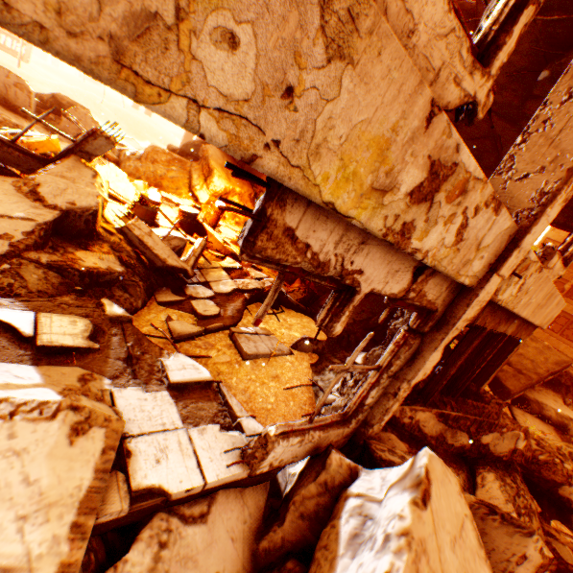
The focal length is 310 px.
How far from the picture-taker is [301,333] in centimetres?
635

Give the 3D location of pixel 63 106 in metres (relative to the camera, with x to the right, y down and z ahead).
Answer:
(-9.56, -7.74, 13.35)

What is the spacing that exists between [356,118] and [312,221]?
498 millimetres

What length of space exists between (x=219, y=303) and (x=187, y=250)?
7.87 feet

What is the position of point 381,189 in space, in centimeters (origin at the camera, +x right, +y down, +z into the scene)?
(49, -50, 159)

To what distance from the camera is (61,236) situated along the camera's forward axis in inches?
196

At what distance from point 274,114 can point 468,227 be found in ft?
6.19

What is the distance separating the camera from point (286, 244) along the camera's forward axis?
1576 mm

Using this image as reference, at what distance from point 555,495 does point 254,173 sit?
1510cm

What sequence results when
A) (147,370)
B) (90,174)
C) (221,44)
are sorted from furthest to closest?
1. (90,174)
2. (147,370)
3. (221,44)

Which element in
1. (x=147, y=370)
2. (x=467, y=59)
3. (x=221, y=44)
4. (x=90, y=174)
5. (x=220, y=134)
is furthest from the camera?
(x=90, y=174)

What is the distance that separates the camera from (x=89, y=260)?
4.76 metres

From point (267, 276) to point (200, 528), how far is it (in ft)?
17.8

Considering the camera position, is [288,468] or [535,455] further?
[535,455]

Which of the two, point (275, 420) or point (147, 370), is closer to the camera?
point (147, 370)

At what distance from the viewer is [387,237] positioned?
1837 millimetres

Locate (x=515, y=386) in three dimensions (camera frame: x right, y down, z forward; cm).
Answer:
(618, 269, 820)

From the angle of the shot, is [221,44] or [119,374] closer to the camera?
[221,44]

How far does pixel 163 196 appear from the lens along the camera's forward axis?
33.4 ft

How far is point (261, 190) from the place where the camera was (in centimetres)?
1491

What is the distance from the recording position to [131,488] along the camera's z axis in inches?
86.1

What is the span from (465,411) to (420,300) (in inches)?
156

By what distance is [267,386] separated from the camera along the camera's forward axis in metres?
4.69
